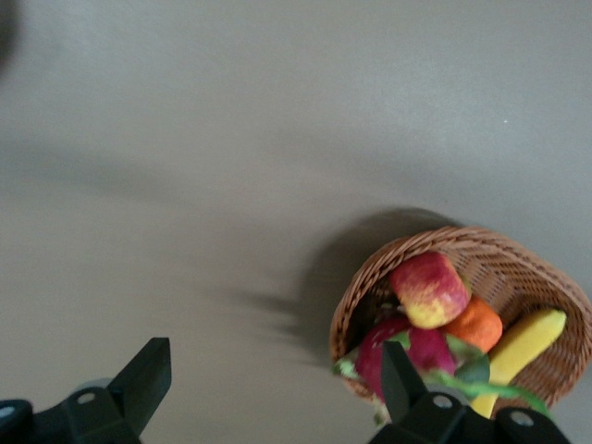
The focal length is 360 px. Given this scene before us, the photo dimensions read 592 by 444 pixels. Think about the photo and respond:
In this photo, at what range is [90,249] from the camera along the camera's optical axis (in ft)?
1.21

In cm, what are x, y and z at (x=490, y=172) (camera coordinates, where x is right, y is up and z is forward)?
(21.2, 5.9, 39.4)

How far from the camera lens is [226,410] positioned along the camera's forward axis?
1.548 feet

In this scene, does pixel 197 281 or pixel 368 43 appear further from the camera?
pixel 197 281

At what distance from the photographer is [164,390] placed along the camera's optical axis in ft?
0.47

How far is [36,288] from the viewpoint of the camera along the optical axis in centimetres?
37.7

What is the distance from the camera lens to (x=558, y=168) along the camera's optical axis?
40.3 centimetres

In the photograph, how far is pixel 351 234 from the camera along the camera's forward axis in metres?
0.40

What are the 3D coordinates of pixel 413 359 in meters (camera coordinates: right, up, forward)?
(0.105, -0.122, 0.325)

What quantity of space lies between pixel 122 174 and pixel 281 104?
168mm

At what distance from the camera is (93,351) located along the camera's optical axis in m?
0.41

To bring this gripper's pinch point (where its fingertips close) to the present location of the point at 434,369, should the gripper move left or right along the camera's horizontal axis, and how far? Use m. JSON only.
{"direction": "right", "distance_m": 0.127}

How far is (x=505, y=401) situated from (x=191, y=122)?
45.6cm

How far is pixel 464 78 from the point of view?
1.159 ft

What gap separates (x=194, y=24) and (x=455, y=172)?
11.68 inches

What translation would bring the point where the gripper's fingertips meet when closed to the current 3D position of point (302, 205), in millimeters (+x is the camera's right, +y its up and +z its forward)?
(15, 84, 217)

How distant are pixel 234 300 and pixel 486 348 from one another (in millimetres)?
285

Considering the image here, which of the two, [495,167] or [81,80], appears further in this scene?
[495,167]

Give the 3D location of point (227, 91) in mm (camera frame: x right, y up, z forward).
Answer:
(-66, 125, 330)

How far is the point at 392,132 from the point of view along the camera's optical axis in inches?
14.34

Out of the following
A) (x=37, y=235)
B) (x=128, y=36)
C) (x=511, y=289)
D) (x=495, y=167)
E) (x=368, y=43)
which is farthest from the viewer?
(x=511, y=289)

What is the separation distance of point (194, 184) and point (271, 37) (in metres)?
0.15

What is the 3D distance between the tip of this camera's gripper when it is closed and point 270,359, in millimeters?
306

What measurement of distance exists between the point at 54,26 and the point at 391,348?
14.02 inches

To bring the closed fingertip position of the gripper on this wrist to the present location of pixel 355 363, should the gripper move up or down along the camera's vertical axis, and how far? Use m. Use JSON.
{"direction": "down", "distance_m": 0.083}

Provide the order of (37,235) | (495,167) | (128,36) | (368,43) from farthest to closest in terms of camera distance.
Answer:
(495,167)
(37,235)
(368,43)
(128,36)

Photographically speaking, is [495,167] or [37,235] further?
[495,167]
